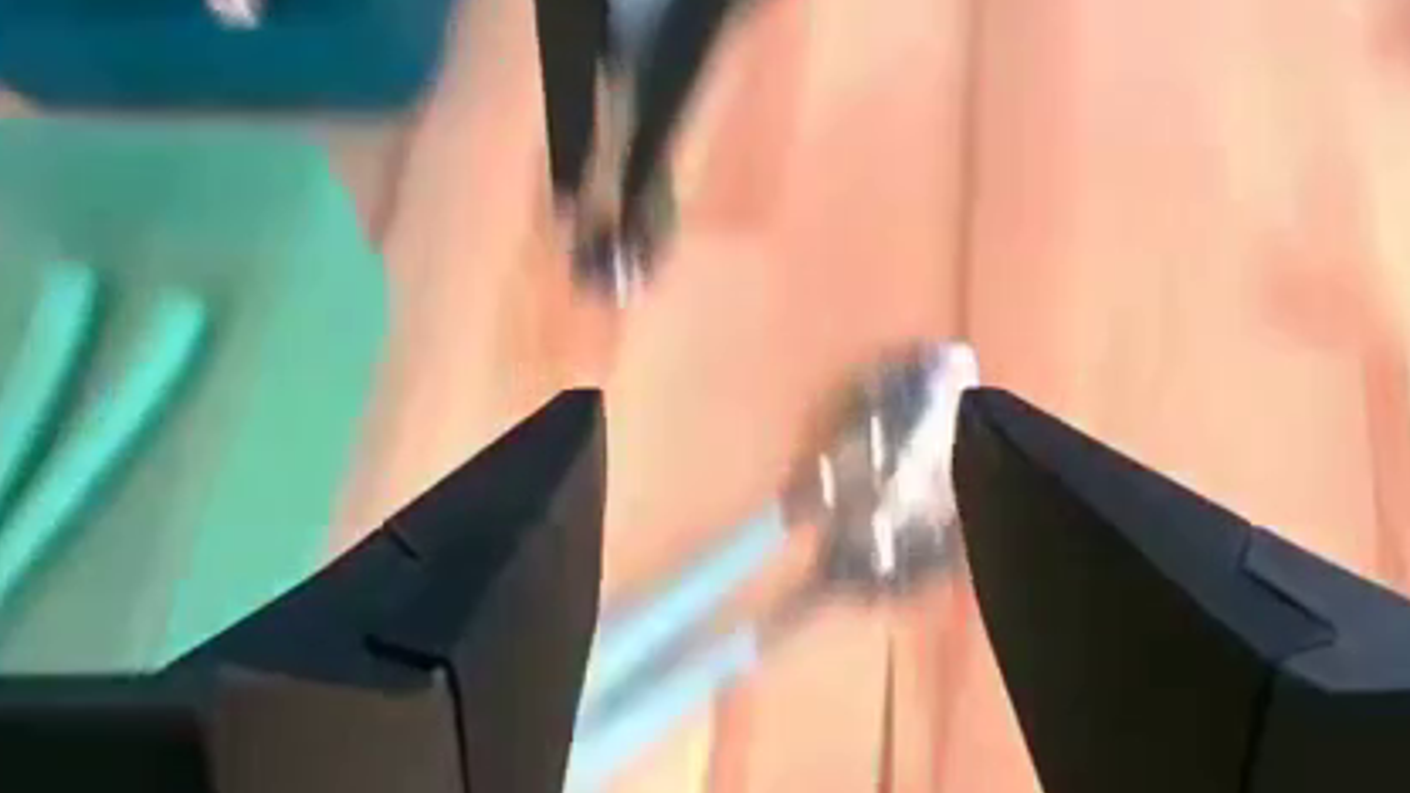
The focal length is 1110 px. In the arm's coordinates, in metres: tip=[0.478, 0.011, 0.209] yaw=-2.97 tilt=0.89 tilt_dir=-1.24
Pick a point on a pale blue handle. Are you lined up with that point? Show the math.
Pale blue handle: pixel (682, 608)
Where the gripper would land if it went straight down: (893, 724)
Error right in the image: about -0.054 m
Error up in the image: about 0.030 m
Image right, in the arm's axes = (cos(yaw), sin(yaw)) = (cos(-2.97), sin(-2.97)) = (-0.985, -0.171)
Image up, in the arm's axes = (-sin(yaw), cos(yaw)) = (0.171, -0.985)
Move = error right * image right + error up * image up = -0.054 * (-0.985, -0.171) + 0.030 * (0.171, -0.985) = (0.058, -0.020) m
Target = tip + move = (0.478, 0.011) + (0.058, -0.020) = (0.536, -0.009) m
Length of the move = sqrt(0.058^2 + (-0.020)^2) = 0.061 m
Lined up (within 0.02 m)? 0.061 >= 0.02, so no
